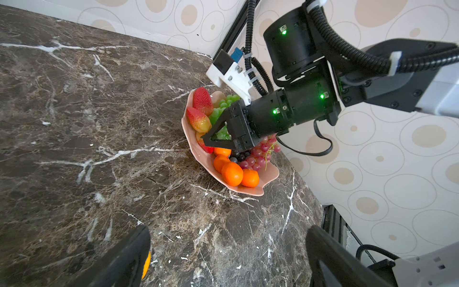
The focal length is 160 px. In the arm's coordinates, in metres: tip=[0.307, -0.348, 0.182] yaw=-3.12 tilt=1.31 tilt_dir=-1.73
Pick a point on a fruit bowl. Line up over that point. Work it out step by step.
Fruit bowl: pixel (248, 190)
Where the gripper would land: (145, 277)
Gap right in the image ≈ 0.126 m
Gap up in the image ≈ 0.118 m
Image right, in the arm's axes = (cos(yaw), sin(yaw)) = (cos(-3.12), sin(-3.12)) = (-1.000, -0.022)
Image up, in the arm's axes = (-sin(yaw), cos(yaw)) = (0.022, -1.000)
Move = gap right × image right + gap up × image up = 0.126 × (-1.000, -0.022) + 0.118 × (0.022, -1.000) = (-0.123, -0.121) m
Target = tip + move = (0.307, -0.348) + (-0.123, -0.121) = (0.184, -0.469) m
Length of the move = √((-0.123)² + (-0.121)²) = 0.173 m
Lined up already (within 0.02 m)? 0.173 ≥ 0.02, so no
